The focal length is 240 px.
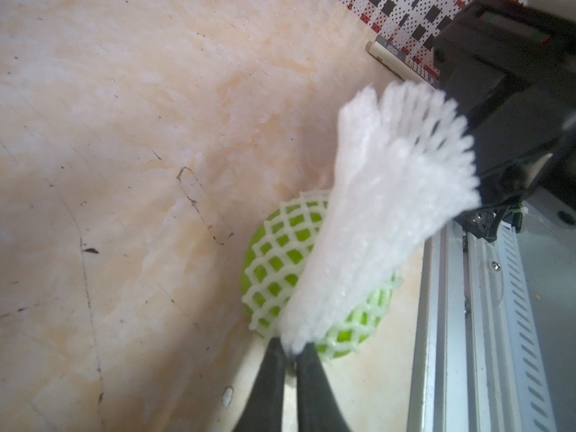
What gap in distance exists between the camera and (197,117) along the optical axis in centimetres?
18.9

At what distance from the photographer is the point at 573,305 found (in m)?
0.290

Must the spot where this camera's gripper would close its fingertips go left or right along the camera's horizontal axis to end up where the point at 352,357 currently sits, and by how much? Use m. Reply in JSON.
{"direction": "right", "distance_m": 0.040}

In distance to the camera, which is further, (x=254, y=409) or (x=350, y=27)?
(x=350, y=27)

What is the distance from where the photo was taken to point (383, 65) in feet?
1.312

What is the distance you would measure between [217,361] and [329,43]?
39.5 centimetres

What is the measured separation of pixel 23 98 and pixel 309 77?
0.248 m

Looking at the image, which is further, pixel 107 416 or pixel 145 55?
pixel 145 55

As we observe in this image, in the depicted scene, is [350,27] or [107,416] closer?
[107,416]

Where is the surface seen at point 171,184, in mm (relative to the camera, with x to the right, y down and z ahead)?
(-75, -19, 156)

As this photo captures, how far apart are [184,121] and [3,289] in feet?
0.432

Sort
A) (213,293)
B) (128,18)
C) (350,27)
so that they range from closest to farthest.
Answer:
(213,293) → (128,18) → (350,27)

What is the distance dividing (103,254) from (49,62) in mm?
135

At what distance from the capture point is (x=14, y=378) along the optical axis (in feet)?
0.309

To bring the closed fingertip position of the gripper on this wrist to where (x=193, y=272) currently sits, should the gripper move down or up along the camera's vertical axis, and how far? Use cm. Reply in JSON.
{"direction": "up", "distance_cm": 2.0}

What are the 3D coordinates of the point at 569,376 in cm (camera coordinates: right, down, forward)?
(26.4, 14.1, 22.7)

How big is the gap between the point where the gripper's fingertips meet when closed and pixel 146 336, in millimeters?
71

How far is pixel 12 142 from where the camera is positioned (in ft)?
0.426

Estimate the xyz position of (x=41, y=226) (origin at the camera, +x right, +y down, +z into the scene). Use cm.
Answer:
(-12.0, 0.5, 11.8)

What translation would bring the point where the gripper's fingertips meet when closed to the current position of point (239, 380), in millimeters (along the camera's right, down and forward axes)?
(-25, 28, 28)

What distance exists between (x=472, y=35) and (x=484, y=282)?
0.723 feet

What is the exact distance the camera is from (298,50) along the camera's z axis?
1.004 ft

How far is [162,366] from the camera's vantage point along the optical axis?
11.4cm

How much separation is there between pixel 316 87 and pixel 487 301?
0.273m

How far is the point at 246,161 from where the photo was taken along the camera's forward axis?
18.9 cm

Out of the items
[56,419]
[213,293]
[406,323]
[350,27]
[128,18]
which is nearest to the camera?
[56,419]

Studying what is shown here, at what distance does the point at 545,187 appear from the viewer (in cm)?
11.8
